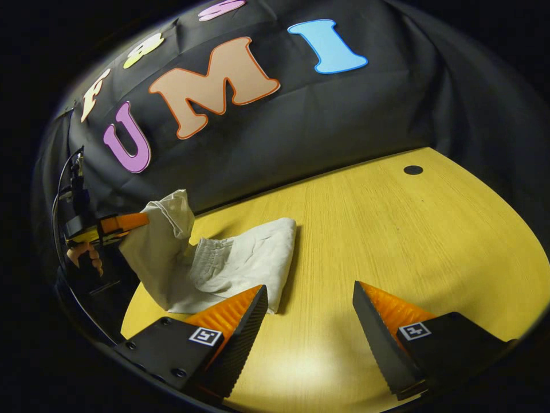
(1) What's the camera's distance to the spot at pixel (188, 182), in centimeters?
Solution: 66.4cm
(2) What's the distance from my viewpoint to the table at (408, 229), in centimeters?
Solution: 26.1cm
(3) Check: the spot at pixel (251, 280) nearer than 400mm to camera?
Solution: yes
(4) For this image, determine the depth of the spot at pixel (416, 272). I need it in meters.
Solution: 0.192m
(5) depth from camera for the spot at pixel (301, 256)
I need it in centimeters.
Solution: 34.2cm
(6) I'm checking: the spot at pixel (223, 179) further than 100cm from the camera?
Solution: no
